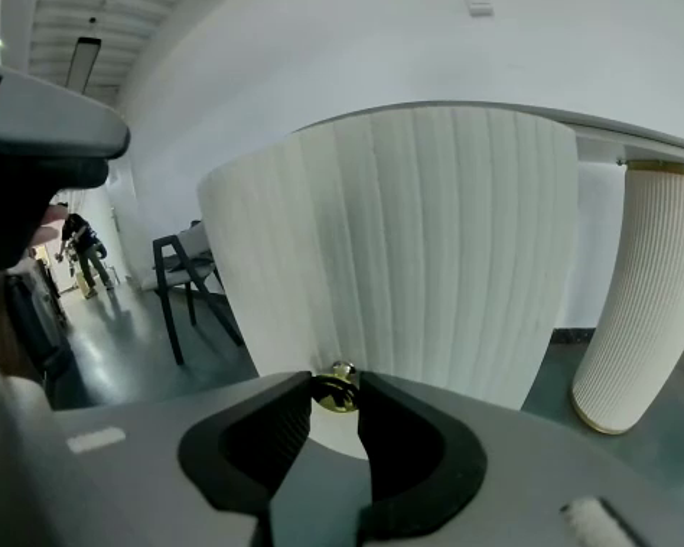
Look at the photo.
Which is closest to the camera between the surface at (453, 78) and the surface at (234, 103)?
The surface at (453, 78)
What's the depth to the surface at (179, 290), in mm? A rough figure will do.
1757 mm
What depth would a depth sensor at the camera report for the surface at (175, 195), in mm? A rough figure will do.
1351 mm
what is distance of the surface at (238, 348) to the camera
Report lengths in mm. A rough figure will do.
1031 mm
